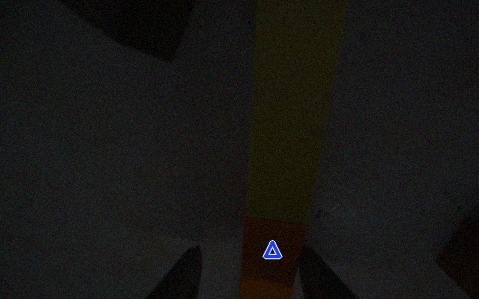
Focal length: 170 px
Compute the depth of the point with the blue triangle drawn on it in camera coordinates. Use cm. 8 cm.
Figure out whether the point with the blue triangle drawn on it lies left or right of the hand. Right.
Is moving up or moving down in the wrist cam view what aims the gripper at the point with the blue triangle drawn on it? Up.
